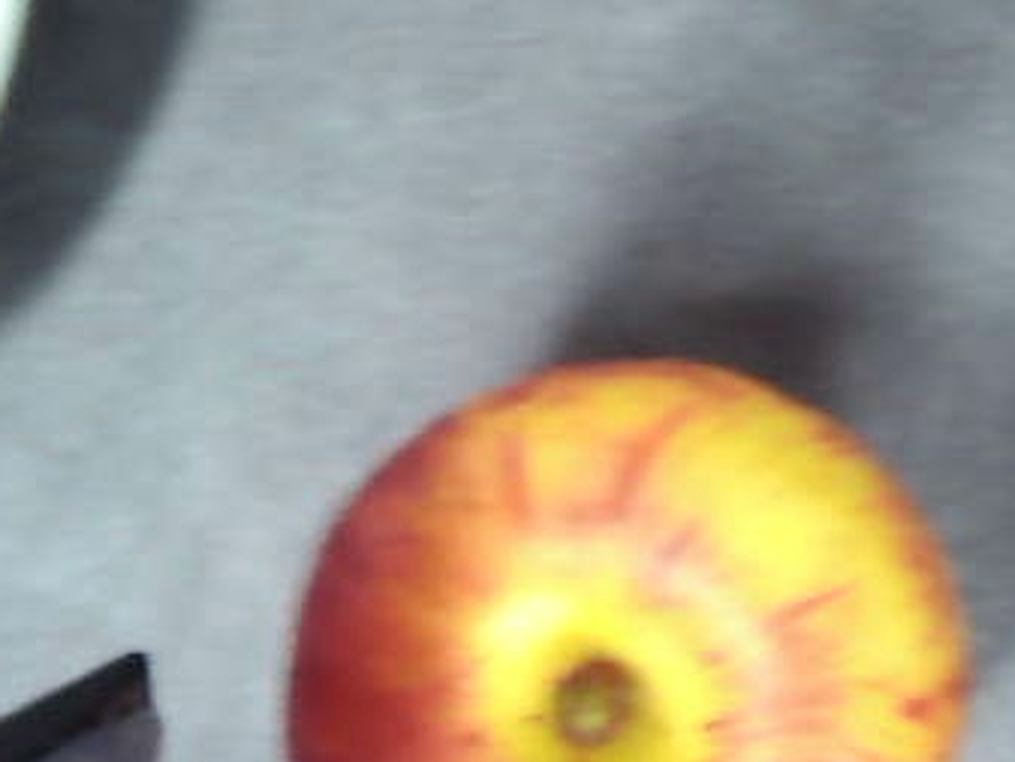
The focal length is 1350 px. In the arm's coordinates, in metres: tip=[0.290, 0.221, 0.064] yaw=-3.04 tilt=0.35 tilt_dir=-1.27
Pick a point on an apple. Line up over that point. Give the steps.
Apple: at (627, 688)
Where the gripper would land: (613, 691)
Error right in the picture ~ 0.001 m
Error up in the picture ~ 0.002 m
Picture right, in the arm's axes = (cos(yaw), sin(yaw)) = (cos(-3.04), sin(-3.04)) = (-0.995, -0.101)
Picture up, in the arm's axes = (-sin(yaw), cos(yaw)) = (0.101, -0.995)
Move = error right * picture right + error up * picture up = 0.001 * (-0.995, -0.101) + 0.002 * (0.101, -0.995) = (-0.001, -0.002) m
Goal = tip + move = (0.290, 0.221) + (-0.001, -0.002) = (0.289, 0.219) m
Length of the move = sqrt((-0.001)**2 + (-0.002)**2) = 0.002 m
Lined up before the move (within 0.02 m)? 0.002 < 0.02, so yes
